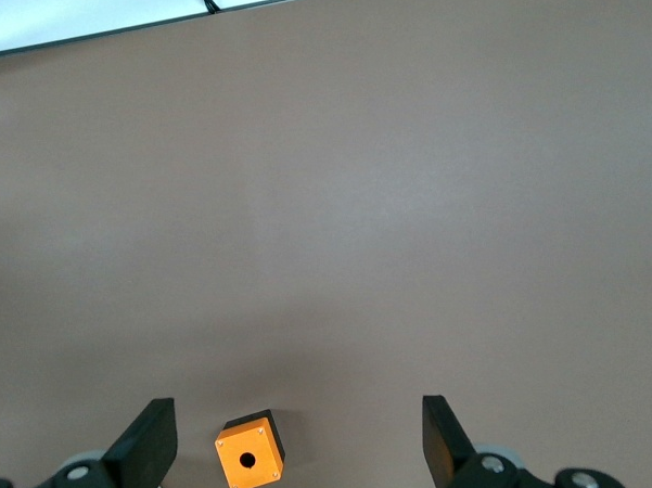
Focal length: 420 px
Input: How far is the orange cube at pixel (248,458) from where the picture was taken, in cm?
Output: 58.5 centimeters
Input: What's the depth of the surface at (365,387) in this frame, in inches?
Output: 24.8 inches
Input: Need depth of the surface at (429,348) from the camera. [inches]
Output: 24.6 inches
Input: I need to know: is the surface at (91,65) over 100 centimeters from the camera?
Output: no
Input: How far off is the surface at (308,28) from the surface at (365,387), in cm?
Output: 54.3 centimeters
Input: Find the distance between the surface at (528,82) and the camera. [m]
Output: 0.615 meters
